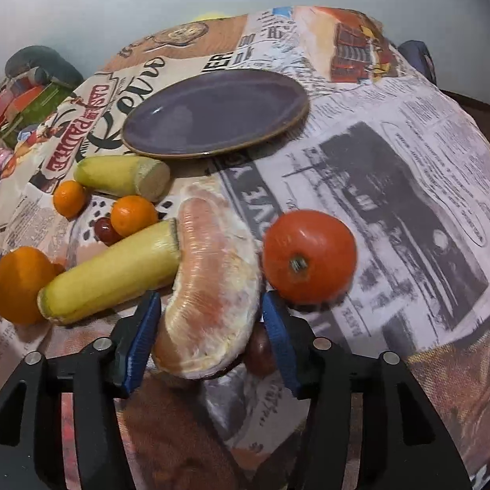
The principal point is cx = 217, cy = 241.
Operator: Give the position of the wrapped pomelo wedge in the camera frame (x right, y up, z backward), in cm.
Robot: (0.2, -2.5, -11.1)
